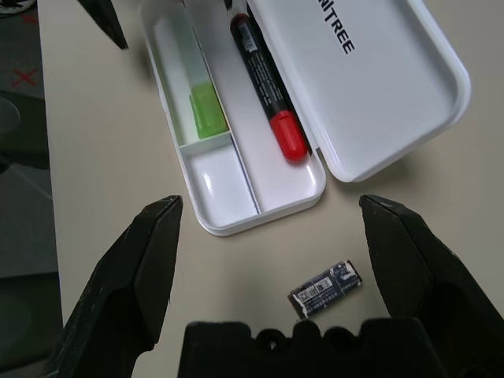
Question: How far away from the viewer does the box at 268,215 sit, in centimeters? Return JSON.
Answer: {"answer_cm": 19.5}

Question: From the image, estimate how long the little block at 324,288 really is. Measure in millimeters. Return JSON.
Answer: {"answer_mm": 43}

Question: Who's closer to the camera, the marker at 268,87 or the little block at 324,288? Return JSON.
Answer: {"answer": "little block"}

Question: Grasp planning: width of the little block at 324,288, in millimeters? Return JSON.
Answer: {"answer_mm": 17}

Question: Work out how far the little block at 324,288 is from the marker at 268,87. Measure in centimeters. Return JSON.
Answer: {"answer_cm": 13.7}

